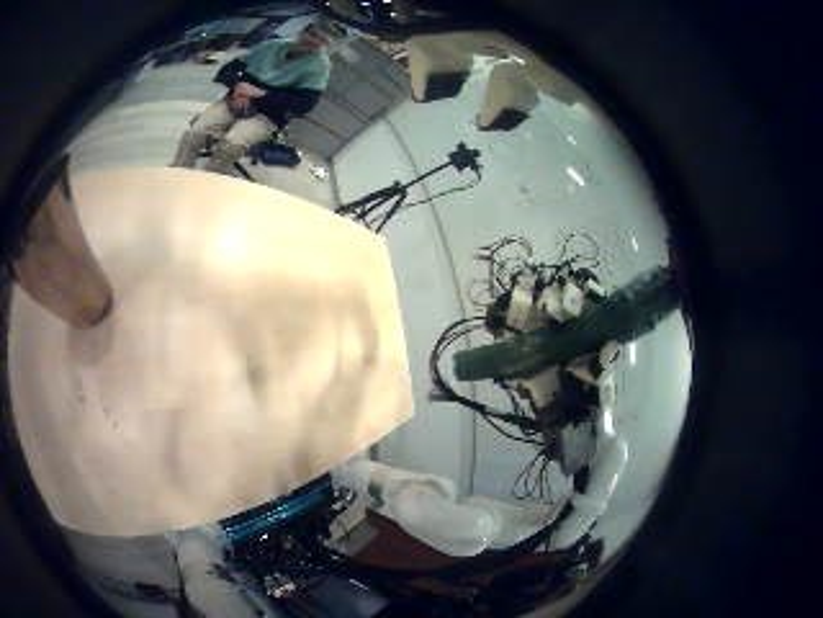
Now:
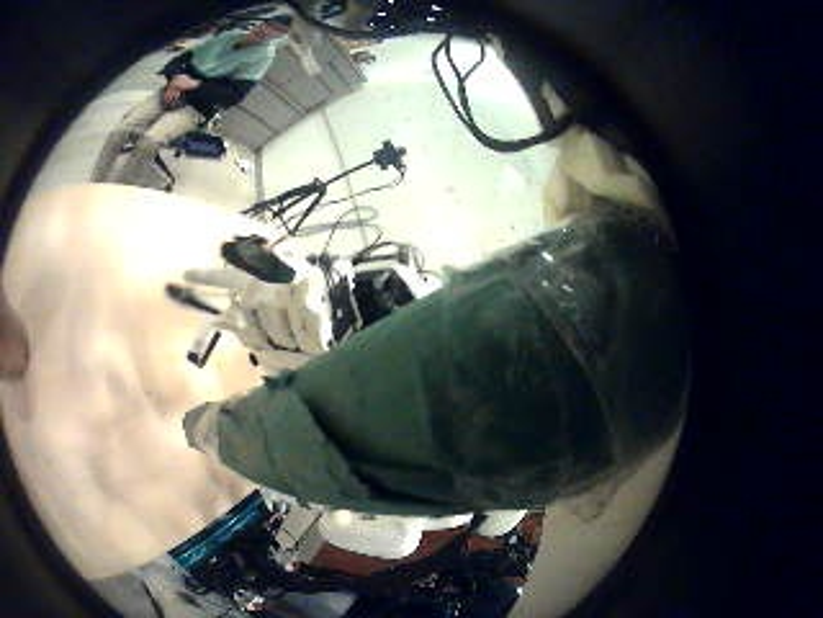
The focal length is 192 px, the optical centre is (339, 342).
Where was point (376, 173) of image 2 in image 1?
[454, 175]
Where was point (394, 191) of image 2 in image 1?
[471, 193]
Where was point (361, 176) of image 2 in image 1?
[438, 178]
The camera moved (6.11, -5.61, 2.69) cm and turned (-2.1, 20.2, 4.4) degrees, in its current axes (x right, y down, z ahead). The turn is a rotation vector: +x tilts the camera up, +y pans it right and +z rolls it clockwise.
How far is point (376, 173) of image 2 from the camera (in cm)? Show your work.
In image 1: (454, 175)
Lens distortion: too large to triangulate
Depth ≈ 98.6 cm
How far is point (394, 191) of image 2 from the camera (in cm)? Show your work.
In image 1: (471, 193)
Lens distortion: too large to triangulate
Depth ≈ 95.5 cm
